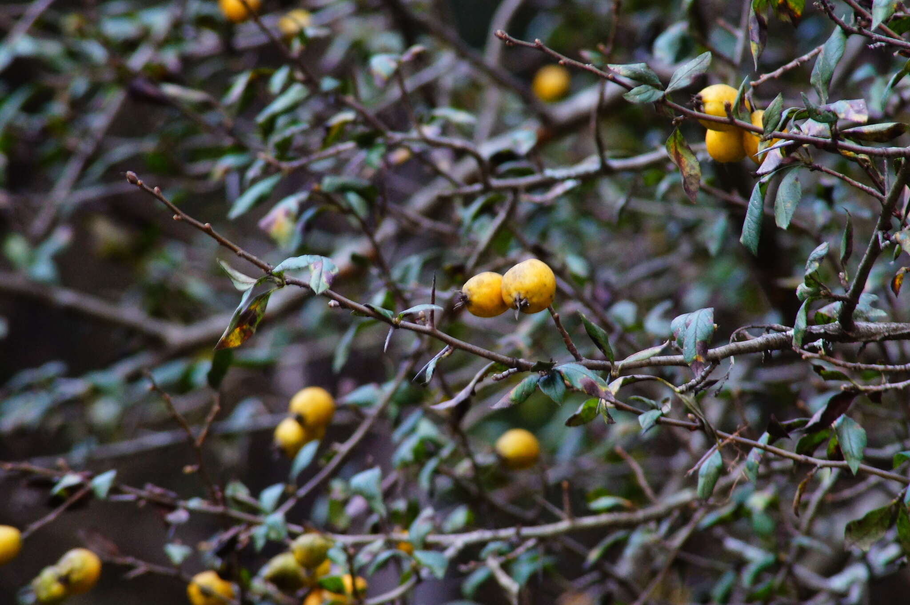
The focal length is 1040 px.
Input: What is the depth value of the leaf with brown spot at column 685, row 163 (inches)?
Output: About 15.9 inches from the camera.
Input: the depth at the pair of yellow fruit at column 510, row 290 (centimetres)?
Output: Roughly 39.7 centimetres from the viewpoint.
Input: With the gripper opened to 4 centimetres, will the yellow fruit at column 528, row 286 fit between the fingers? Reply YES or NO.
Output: YES.
